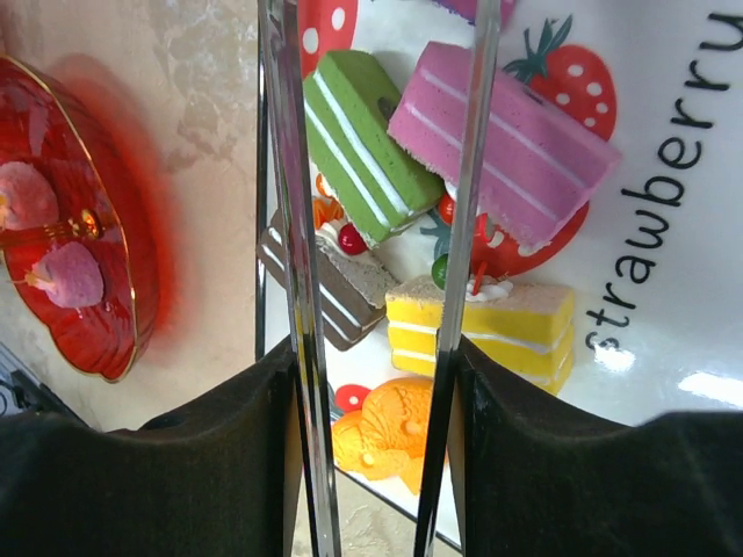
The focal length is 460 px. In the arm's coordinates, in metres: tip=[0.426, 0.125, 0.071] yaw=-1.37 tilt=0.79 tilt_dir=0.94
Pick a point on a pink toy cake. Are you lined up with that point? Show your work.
Pink toy cake: at (29, 205)
Spot straight below the gripper: (417, 306)
Error right in the image ≈ -0.362 m
Error up in the image ≈ 0.005 m
Image right, in the arm's axes = (cos(yaw), sin(yaw)) = (cos(-1.37), sin(-1.37)) = (0.199, -0.980)
Image up, in the arm's axes = (-sin(yaw), cos(yaw)) = (0.980, 0.199)
Move = error right × image right + error up × image up = -0.362 × (0.199, -0.980) + 0.005 × (0.980, 0.199) = (-0.067, 0.356) m
Goal = tip + move = (0.426, 0.125) + (-0.067, 0.356) = (0.359, 0.481) m
Length of the move = √((-0.067)² + 0.356²) = 0.362 m
Lined up (within 0.02 m)? 0.362 ≥ 0.02, so no
